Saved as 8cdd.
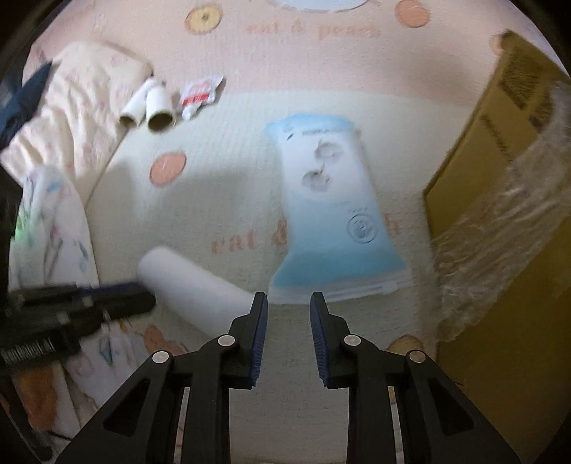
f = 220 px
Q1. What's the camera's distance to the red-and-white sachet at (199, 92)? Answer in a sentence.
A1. The distance between the lens and the red-and-white sachet at (199, 92) is 264 millimetres.

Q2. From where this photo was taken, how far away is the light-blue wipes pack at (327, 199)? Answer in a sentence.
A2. The camera is separated from the light-blue wipes pack at (327, 199) by 153 millimetres.

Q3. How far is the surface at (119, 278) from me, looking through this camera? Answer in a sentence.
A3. In camera coordinates, the surface at (119, 278) has a depth of 184 millimetres.

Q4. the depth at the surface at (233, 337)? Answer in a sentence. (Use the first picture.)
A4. The distance from the camera to the surface at (233, 337) comes out to 81 millimetres.

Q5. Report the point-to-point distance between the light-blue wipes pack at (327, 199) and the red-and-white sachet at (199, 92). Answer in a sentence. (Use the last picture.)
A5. Measured point to point, the light-blue wipes pack at (327, 199) and the red-and-white sachet at (199, 92) are 281 millimetres apart.

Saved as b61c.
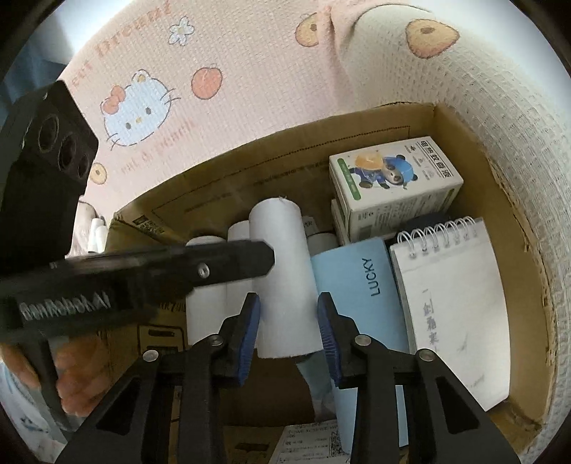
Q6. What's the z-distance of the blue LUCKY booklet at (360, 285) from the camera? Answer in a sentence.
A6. The z-distance from the camera to the blue LUCKY booklet at (360, 285) is 135 millimetres.

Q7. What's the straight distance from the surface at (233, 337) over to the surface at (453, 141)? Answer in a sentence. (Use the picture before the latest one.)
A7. The direct distance between the surface at (233, 337) and the surface at (453, 141) works out to 318 millimetres.

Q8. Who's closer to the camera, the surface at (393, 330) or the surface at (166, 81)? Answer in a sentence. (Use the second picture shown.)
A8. In the comparison between the surface at (393, 330) and the surface at (166, 81), the closer to the camera is the surface at (393, 330).

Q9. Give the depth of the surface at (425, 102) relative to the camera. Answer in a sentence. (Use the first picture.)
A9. The distance from the camera to the surface at (425, 102) is 234 millimetres.

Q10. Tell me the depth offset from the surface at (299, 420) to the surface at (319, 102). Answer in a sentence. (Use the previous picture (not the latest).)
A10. Subtracting the depth of the surface at (299, 420) from that of the surface at (319, 102) gives 96 millimetres.

